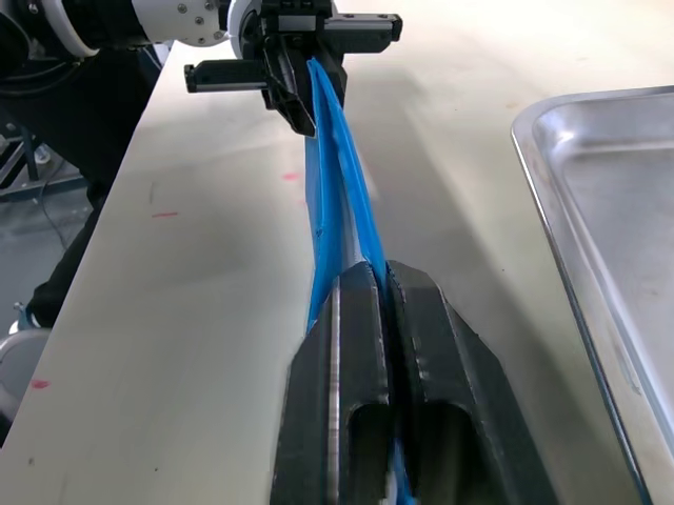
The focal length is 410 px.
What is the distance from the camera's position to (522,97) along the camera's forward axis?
0.288 m

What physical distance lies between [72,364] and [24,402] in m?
0.022

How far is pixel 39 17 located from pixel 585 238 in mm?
340

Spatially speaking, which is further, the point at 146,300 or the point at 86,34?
the point at 86,34

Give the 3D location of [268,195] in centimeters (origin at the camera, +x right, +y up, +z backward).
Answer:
(-4.3, 3.3, -25.3)

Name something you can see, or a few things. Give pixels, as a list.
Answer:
- pack (335,158)

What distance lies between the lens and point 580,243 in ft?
0.572

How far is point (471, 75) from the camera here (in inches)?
12.72

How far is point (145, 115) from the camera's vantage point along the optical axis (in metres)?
0.362

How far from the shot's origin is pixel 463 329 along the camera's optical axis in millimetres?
67

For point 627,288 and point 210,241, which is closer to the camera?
point 627,288

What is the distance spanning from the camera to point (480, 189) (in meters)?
0.222

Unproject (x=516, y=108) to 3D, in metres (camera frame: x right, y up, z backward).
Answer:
(0.122, 0.096, -0.278)

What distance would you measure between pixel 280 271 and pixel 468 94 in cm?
20.3

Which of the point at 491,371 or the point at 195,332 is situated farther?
the point at 195,332

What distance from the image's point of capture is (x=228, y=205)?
0.824 ft

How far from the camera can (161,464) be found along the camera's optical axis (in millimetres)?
148

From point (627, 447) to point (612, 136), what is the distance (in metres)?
0.183
